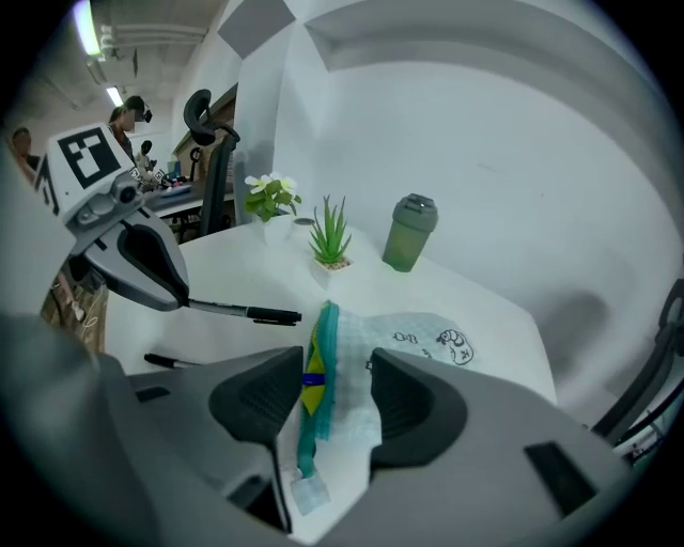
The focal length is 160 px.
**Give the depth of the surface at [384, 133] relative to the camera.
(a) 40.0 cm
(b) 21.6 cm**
a

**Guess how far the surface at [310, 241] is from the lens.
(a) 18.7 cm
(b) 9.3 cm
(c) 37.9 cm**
c

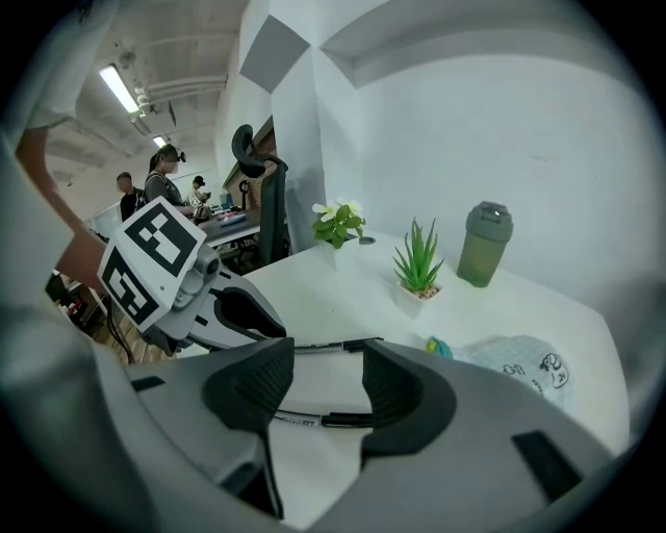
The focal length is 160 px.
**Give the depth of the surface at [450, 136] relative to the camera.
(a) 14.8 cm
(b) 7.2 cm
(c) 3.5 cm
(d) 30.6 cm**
d

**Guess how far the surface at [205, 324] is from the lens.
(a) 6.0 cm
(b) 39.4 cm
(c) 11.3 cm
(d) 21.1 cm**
c

